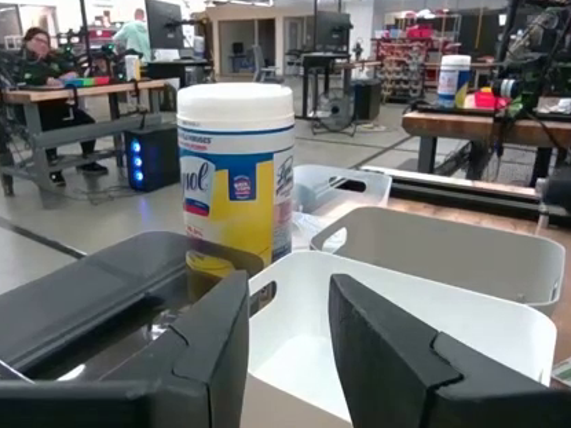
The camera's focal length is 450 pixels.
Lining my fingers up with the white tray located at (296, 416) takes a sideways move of 1.4 cm right.
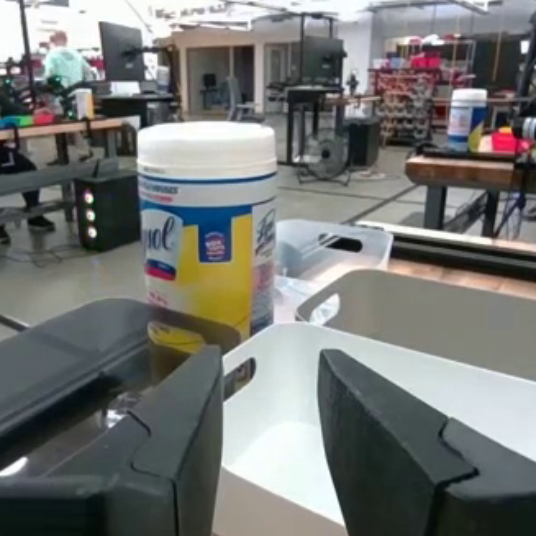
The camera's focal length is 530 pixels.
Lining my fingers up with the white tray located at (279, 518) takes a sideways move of 1.4 cm right.
